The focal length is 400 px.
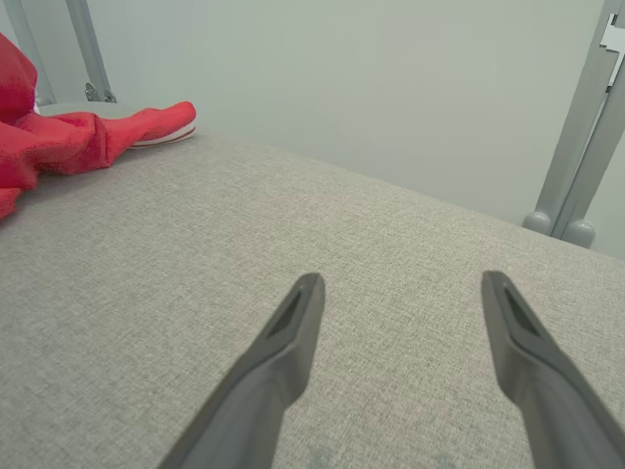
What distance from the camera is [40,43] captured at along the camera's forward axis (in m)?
0.77

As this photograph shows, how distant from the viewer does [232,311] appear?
0.19 meters

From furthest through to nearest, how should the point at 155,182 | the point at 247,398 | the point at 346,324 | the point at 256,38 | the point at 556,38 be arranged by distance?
the point at 256,38 → the point at 556,38 → the point at 155,182 → the point at 346,324 → the point at 247,398

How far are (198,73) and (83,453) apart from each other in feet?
2.33

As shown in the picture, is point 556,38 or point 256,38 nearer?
point 556,38

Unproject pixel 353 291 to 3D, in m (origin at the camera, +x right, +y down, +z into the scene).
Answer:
(0.021, 0.028, 0.196)

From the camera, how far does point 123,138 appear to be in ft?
1.08

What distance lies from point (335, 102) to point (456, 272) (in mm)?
464

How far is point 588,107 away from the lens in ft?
1.43

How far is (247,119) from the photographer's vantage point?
0.73 meters

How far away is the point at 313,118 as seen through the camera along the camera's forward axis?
651 mm

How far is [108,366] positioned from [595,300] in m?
0.23

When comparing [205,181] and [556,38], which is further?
[556,38]

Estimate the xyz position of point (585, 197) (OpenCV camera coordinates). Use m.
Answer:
(0.372, -0.053, 0.490)

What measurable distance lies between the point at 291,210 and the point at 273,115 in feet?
1.54

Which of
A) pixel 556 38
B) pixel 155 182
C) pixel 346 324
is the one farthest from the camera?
pixel 556 38

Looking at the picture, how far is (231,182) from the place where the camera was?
0.965 feet

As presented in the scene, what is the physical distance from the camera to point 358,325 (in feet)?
0.58

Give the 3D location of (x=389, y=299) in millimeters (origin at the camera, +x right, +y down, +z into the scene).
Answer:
(37, 32, 190)

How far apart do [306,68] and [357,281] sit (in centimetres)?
49.0

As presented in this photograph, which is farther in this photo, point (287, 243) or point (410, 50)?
point (410, 50)

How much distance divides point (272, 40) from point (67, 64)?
422 millimetres

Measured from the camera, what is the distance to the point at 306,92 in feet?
2.08
